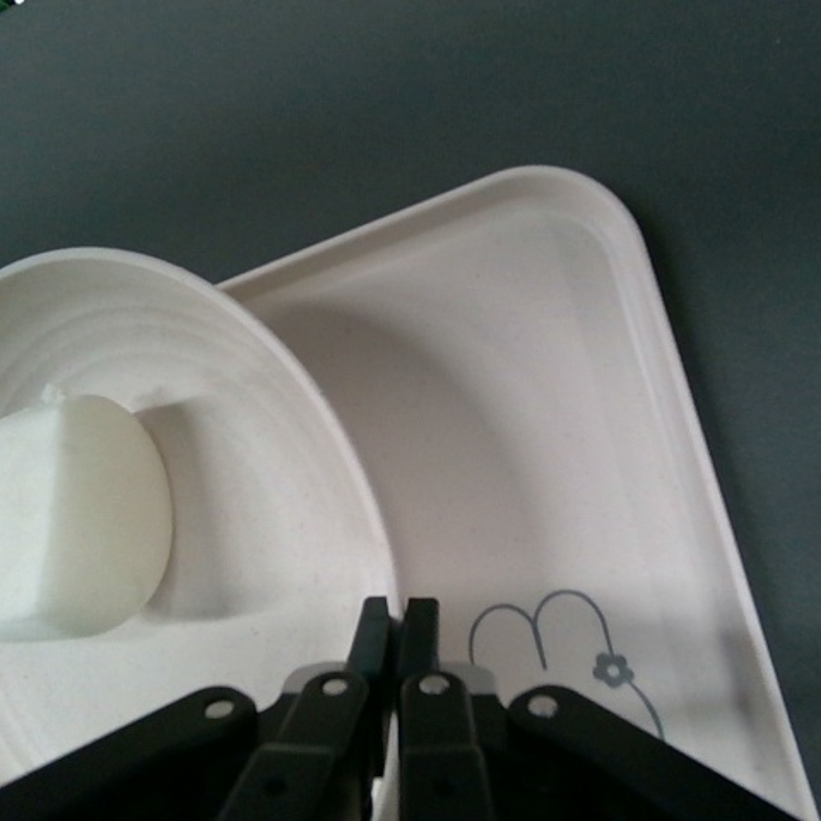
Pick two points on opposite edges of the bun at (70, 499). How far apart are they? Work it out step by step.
Physical size: about 5.8 cm
Edges: (53, 641), (84, 396)
Size in the image = sqrt((84 - 53)^2 + (641 - 396)^2) = 247 px
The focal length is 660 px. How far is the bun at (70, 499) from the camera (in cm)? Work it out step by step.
Distance = focal length * physical size / size in the image = 660 * 5.8 / 247 = 15.5 cm
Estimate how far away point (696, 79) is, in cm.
19.1
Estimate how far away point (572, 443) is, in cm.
19.0
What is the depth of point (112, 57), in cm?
26.5
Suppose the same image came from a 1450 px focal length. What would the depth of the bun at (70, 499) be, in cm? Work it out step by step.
Distance = focal length * physical size / size in the image = 1450 * 5.8 / 247 = 34.0 cm
